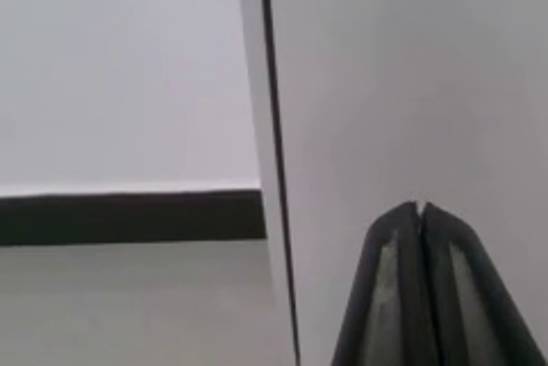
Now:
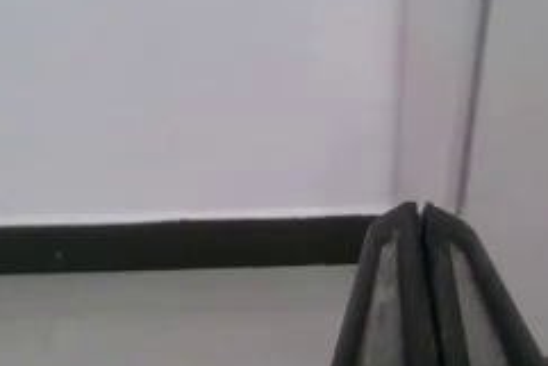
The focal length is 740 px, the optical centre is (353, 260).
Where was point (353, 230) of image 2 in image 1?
[237, 207]
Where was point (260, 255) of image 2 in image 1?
[136, 232]
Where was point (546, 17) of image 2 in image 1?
[332, 4]
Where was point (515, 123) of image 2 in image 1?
[319, 134]
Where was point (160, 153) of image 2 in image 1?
[2, 122]
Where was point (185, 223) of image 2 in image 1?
[43, 199]
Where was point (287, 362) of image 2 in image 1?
[157, 357]
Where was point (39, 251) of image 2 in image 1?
out of view
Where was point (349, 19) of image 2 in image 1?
out of view
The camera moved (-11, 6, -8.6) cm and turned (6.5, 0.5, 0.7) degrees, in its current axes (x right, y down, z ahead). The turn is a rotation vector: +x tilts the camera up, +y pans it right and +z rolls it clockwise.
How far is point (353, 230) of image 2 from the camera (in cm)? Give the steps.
Same point in image 1: (237, 207)
Lens distortion: small
With the camera's turn undone = (237, 207) rotated by (-6.5, -0.5, -0.7) degrees = (230, 293)
Disparity in x = 230 - 353 = -123 px
Pixels from centre = 230 - 353 = -123 px
Depth = (focal length × move right - pixels from centre × move ahead) / disparity = (740 × (-11) - (-123) × (-8.6)) / (-123) = (-8140 - 1057.8) / (-123) = -9197.8 / (-123) = 74.8 cm
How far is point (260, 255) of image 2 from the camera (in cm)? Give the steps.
Same point in image 1: (136, 232)
Lens distortion: small
With the camera's turn undone = (136, 232) rotated by (-6.5, -0.5, -0.7) degrees = (129, 319)
Disparity in x = 129 - 260 = -131 px
Pixels from centre = 129 - 353 = -224 px
Depth = (focal length × move right - pixels from centre × move ahead) / disparity = (740 × (-11) - (-224) × (-8.6)) / (-131) = (-8140 - 1926.4) / (-131) = -10066.4 / (-131) = 76.8 cm
